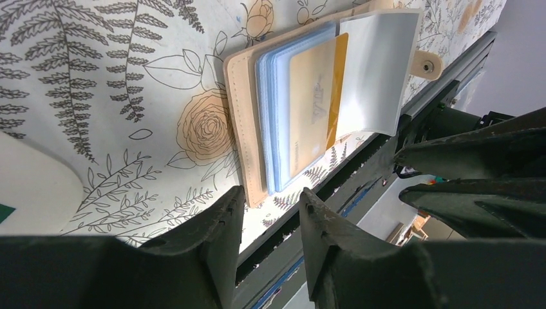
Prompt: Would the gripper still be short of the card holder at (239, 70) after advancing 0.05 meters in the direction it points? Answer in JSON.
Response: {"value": false}

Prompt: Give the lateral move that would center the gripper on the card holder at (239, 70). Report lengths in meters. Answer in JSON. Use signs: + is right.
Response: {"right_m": -0.014}

